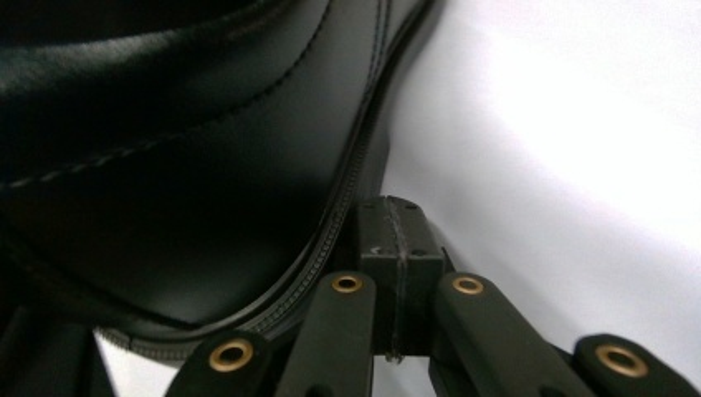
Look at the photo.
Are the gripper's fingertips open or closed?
closed together
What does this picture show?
A dark robot gripper with brass-coloured rings at its joints is next to a black, leather-like item with stitching and a zip-like edge, against a white background.
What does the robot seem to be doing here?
Possibly handling the black leather-like item
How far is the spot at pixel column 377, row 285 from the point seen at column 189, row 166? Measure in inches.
~1.9 inches.
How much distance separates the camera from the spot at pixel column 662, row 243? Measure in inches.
~4.6 inches.
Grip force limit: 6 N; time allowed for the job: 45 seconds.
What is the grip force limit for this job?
6 N
